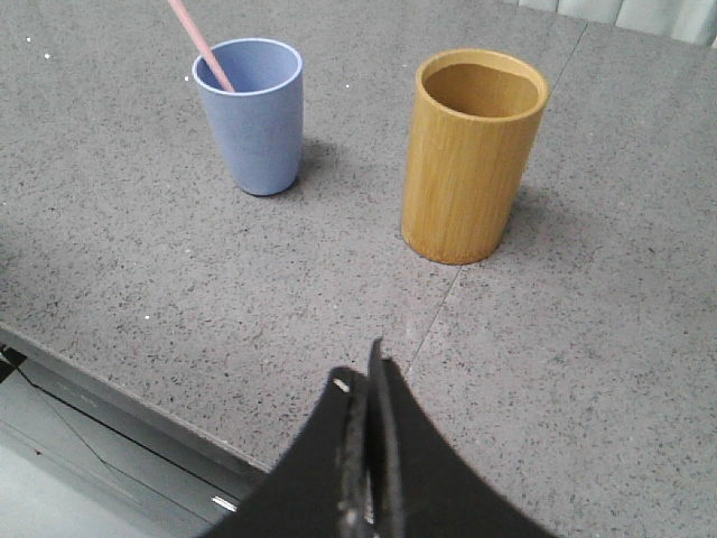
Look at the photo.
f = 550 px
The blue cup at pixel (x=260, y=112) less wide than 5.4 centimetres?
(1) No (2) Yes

(1)

